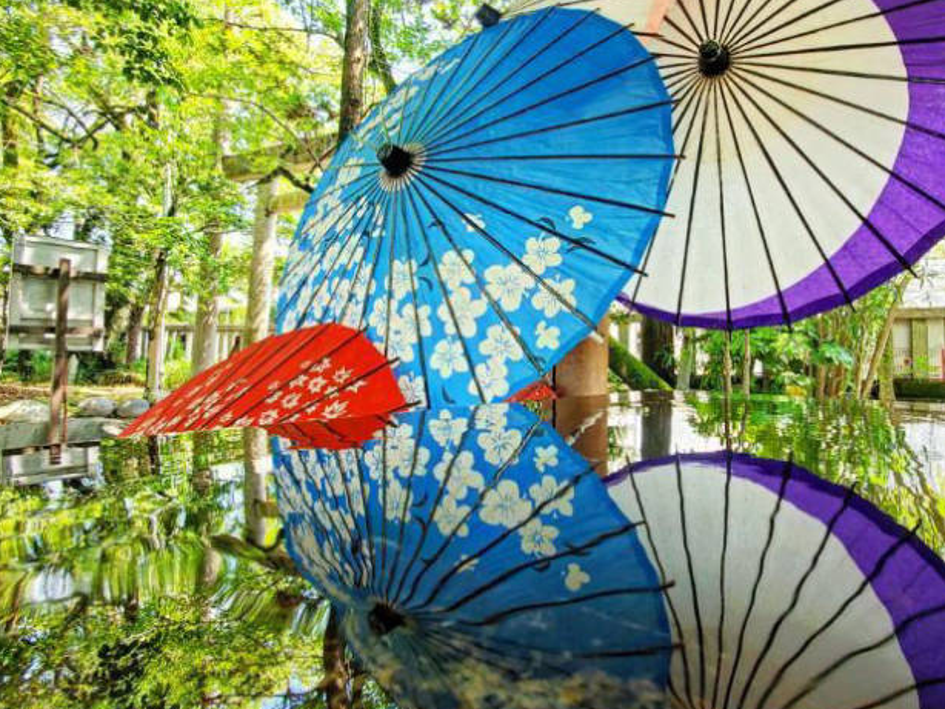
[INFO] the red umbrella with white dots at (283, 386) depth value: 1.5 meters
